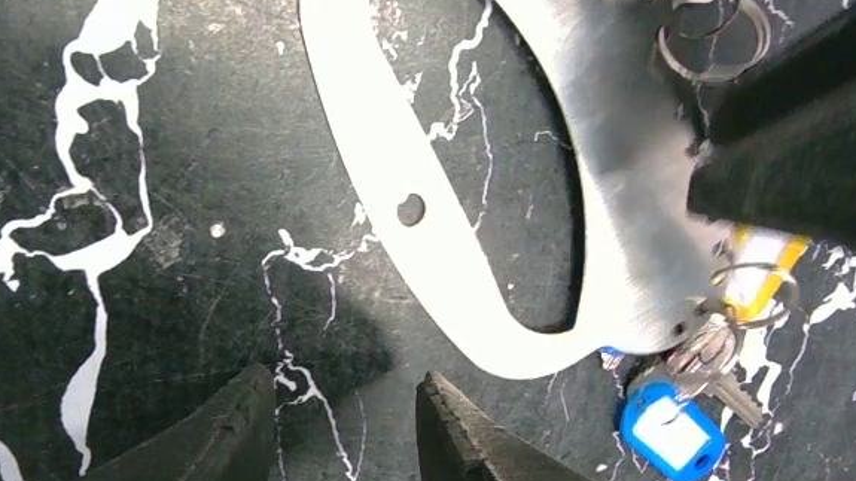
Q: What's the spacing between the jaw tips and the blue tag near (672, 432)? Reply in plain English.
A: The blue tag near (672, 432) is 0.111 m away.
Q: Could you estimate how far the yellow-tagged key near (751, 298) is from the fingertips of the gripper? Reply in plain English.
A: I estimate 0.131 m.
